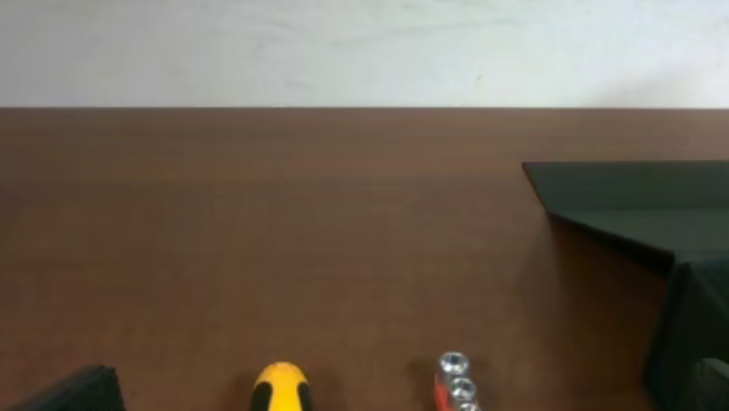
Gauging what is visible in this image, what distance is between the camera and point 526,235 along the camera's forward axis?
428mm

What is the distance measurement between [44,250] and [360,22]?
0.34 m

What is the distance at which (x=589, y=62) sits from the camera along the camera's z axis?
60.0 cm

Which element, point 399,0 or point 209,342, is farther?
point 399,0

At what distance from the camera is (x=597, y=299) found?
1.207ft

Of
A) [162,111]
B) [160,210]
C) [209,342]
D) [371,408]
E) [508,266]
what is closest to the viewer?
[371,408]

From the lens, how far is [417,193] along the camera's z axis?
18.77 inches

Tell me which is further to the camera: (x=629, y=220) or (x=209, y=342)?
(x=629, y=220)

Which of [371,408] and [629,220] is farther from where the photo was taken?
[629,220]

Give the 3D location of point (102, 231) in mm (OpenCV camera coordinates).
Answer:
(-182, 18, 428)

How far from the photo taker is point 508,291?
375mm

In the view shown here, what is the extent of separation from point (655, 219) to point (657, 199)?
0.253ft

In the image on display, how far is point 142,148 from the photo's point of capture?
1.756 feet

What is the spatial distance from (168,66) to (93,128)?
91mm

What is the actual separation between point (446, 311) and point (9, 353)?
0.24 m

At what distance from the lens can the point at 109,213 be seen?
0.45 meters

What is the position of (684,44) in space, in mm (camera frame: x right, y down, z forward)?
(338, -170, 592)

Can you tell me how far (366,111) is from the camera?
24.00 inches

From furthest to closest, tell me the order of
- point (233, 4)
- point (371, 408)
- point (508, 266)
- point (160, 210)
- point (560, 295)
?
1. point (233, 4)
2. point (160, 210)
3. point (508, 266)
4. point (560, 295)
5. point (371, 408)

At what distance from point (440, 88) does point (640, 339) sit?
0.35 metres

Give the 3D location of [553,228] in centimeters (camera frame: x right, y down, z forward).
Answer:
(14.2, 1.7, 43.5)

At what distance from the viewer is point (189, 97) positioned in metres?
0.61

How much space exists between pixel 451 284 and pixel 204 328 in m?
0.15
